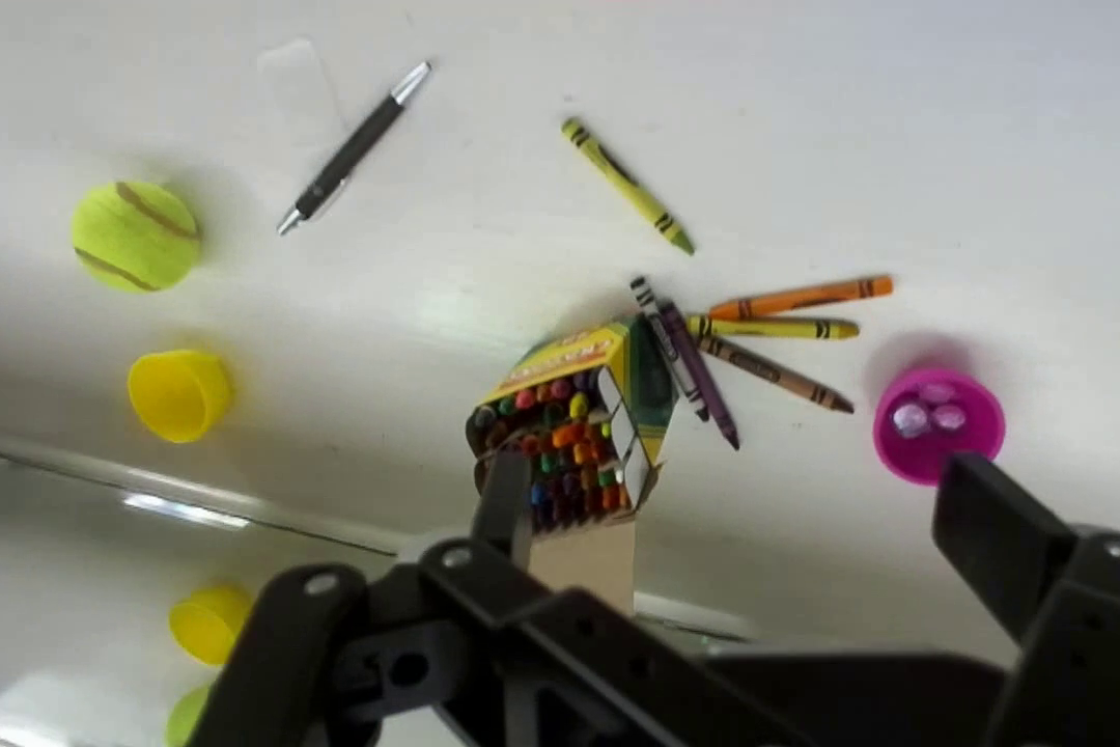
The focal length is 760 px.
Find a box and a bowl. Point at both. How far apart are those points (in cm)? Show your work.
Box: pixel (569, 358), depth ≈ 36.8 cm
Bowl: pixel (927, 452), depth ≈ 38.8 cm
Offset in the image plane ≈ 18.8 cm
Depth offset = 38.8 − 36.8 = 2.0 cm
Total distance = √(offset in the image plane² + depth offset²) = √(18.8² + 2.0²) = 18.9 cm
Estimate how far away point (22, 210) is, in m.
0.501
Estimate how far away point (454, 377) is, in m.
0.470
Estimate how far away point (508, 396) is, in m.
0.360
